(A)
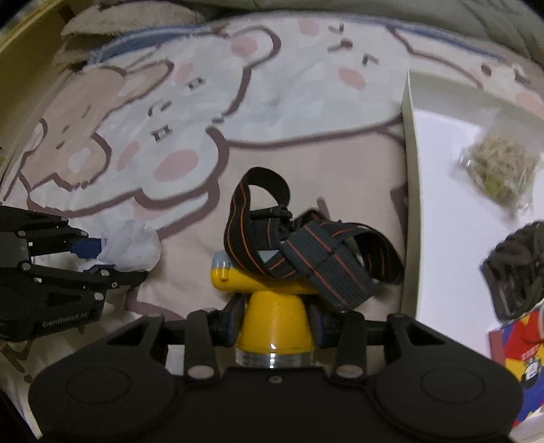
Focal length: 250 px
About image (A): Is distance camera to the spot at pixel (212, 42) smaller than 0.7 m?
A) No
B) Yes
B)
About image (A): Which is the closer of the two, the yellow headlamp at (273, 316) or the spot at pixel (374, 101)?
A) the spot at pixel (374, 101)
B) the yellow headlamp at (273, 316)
B)
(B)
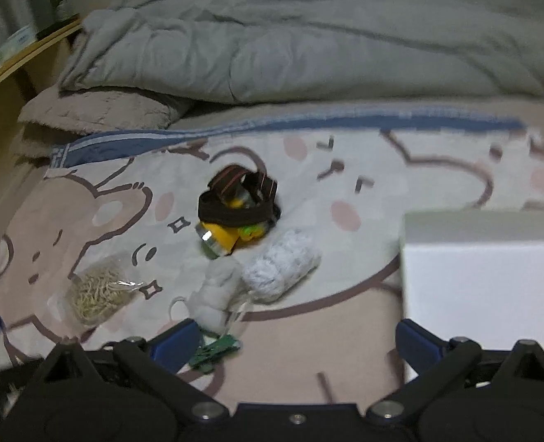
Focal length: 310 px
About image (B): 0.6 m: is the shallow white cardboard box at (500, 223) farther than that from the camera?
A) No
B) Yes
A)
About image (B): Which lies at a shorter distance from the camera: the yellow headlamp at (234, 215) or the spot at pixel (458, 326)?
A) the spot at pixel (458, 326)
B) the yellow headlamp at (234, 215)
A)
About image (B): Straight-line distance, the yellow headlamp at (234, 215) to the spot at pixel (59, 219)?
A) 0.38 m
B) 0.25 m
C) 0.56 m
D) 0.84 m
A)
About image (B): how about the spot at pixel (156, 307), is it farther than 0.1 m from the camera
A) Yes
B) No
A)
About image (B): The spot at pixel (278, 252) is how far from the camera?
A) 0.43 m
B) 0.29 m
B)
